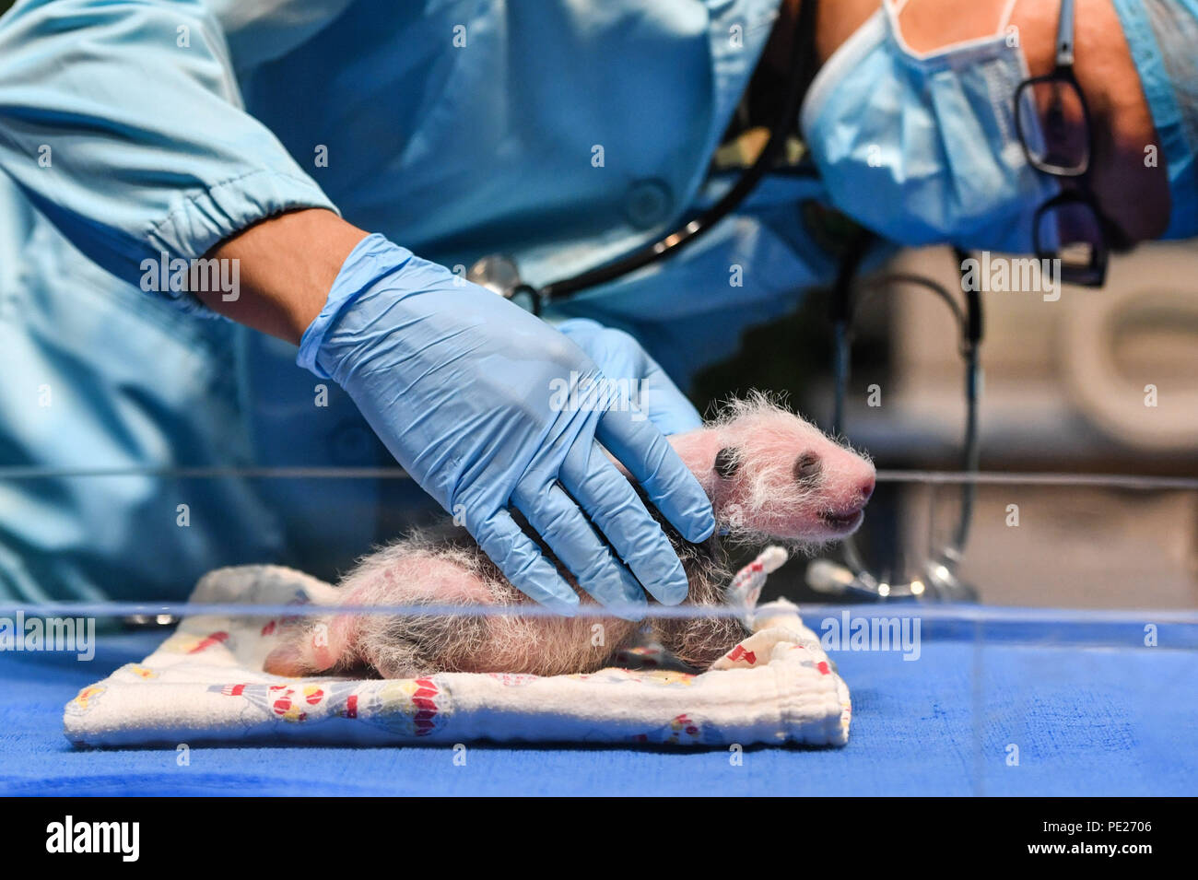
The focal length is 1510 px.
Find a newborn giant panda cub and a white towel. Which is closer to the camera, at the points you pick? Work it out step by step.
Newborn giant panda cub: pixel (453, 568), depth ≈ 62.3 cm
White towel: pixel (453, 703), depth ≈ 56.5 cm
Compare the depths: 56.5 < 62.3
Closer to the camera: white towel
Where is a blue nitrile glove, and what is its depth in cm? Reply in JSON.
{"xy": [506, 428], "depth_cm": 60.7}
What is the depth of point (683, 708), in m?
0.565
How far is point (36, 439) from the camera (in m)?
0.770
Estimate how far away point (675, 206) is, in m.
0.785
